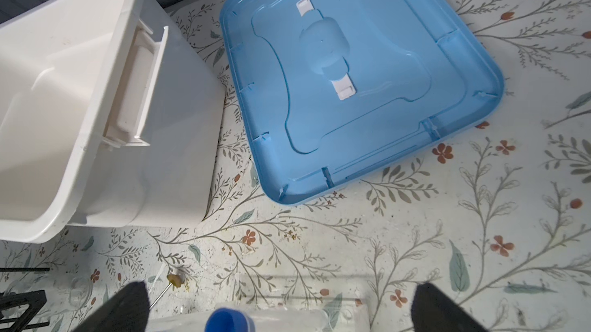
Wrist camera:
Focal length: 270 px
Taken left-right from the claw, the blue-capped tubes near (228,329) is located 2 centimeters left.
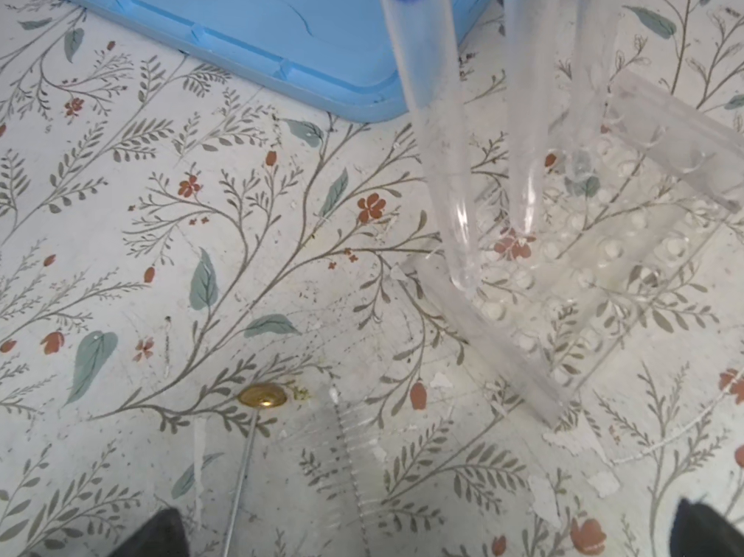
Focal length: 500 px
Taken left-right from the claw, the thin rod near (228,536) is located 8 centimeters left.
